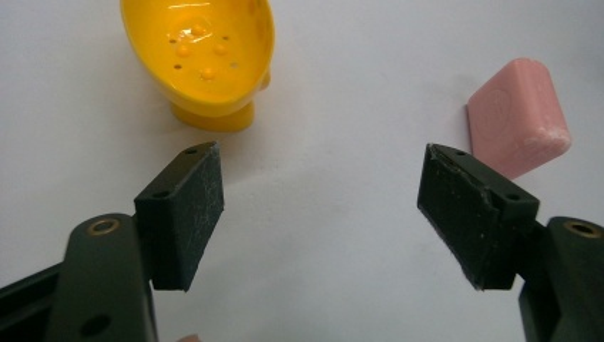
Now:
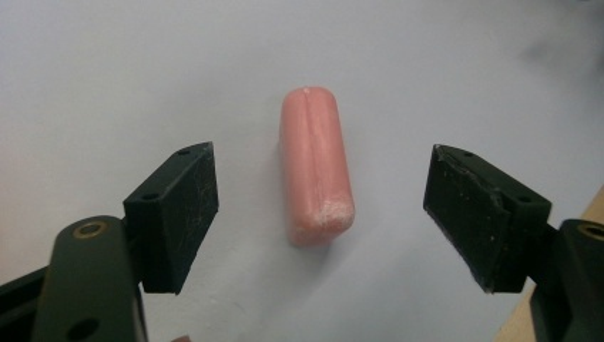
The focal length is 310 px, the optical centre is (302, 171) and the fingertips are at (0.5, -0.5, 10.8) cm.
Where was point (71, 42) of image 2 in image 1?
out of view
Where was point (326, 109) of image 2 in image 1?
[545, 76]
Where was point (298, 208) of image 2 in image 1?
[529, 126]
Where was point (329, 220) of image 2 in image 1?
[558, 138]
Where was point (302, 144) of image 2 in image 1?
[530, 90]
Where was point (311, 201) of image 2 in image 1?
[543, 123]
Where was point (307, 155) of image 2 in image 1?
[535, 97]
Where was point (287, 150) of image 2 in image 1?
[514, 95]
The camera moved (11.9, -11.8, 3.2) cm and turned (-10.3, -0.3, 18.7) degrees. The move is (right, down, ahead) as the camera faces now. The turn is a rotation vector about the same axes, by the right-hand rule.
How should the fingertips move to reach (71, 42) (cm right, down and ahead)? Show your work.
Same point in image 1: out of view, so can't triangulate
Depth ≈ 22.1 cm
Right of the camera ≈ -16.6 cm
Down from the camera ≈ -9.3 cm
From the fingertips = (right, down, depth) - fingertips = (-16.6, -9.3, 22.1) - (0.5, -0.5, 10.8) = (-17.1, -8.8, 11.3) cm
If I closed now, would that point be between the fingertips? no
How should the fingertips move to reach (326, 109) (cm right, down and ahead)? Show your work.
Same point in image 1: (545, 76)
Lens distortion: small
With the camera's turn undone = (545, 76) rotated by (10.3, 0.3, -18.7) degrees = (515, -73)
Parallax in x = 515 - 326 = 189 px
Pixels from centre = 515 - 302 = 213 px
Depth = (focal length · move right - pixels from centre · move ahead) / parallax = (310 · 11.9 - 213 · 3.2) / 189 = (3689 - 681.6) / 189 = 3007.4 / 189 = 15.9 cm
Right of the camera = (x - centre x) · depth / focal length = (326 - 302) · 15.9 / 310 = 1.2 cm
Down from the camera = (y - centre y) · depth / focal length = (109 - 171) · 15.9 / 310 = -3.2 cm
From the fingertips = (right, down, depth) - fingertips = (1.2, -3.2, 15.9) - (0.5, -0.5, 10.8) = (0.7, -2.7, 5.1) cm
If I closed now, would that point be between the fingertips? no
